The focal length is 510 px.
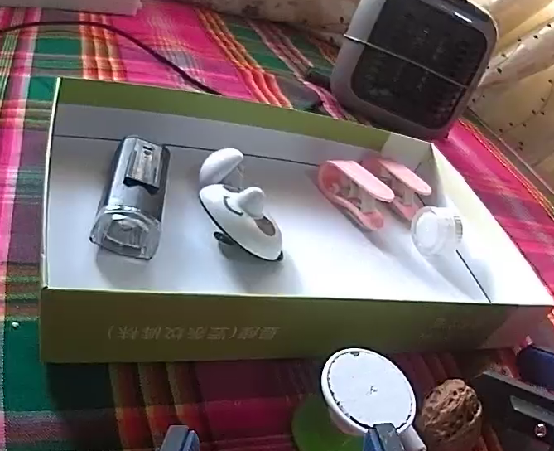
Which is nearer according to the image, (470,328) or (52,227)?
(52,227)

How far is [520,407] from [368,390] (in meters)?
0.068

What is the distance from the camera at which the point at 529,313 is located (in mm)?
233

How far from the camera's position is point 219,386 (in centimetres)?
17.3

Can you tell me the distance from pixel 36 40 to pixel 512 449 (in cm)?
41.0

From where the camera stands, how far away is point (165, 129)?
0.272 m

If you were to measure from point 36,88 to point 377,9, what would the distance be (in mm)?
259

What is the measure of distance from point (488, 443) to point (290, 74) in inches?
14.19

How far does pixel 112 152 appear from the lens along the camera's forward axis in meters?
0.256

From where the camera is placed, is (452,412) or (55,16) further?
(55,16)

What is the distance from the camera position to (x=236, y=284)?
214mm

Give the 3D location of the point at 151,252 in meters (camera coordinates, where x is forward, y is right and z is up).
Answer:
(0.203, -0.051, -0.010)

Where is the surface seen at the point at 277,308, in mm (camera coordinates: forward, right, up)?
(166, 0, -27)

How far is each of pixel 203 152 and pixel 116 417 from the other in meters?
0.170

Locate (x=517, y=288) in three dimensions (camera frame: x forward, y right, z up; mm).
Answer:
(262, 134, -31)

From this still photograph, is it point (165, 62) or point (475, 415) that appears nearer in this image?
point (475, 415)

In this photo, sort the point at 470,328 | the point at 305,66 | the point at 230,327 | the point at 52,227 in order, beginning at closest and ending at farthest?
1. the point at 230,327
2. the point at 52,227
3. the point at 470,328
4. the point at 305,66

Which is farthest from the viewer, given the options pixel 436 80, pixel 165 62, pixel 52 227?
pixel 436 80

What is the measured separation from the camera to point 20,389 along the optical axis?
144mm

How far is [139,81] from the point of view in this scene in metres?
0.331

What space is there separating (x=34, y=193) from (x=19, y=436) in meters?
0.120

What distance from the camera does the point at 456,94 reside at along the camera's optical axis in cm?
40.8

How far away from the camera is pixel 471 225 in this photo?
0.300m
